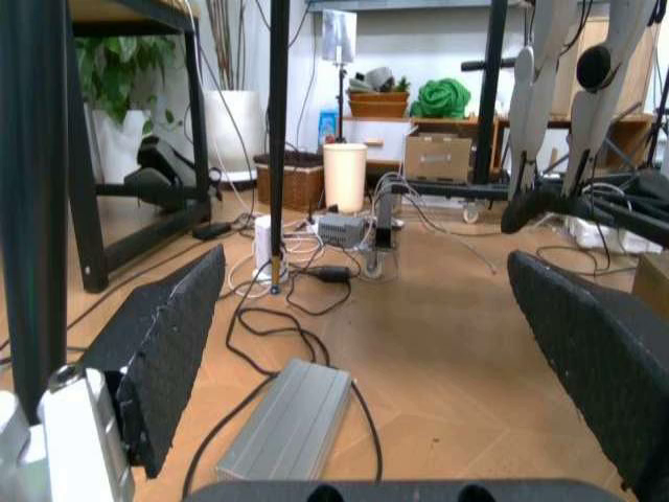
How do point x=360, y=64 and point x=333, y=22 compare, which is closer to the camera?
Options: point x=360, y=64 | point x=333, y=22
point x=333, y=22

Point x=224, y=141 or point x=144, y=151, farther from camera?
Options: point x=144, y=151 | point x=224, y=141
point x=224, y=141

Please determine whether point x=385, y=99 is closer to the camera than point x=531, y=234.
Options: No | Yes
No

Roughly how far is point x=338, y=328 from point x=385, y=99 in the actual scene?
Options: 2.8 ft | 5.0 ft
5.0 ft

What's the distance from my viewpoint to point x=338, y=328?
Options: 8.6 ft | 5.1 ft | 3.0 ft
3.0 ft

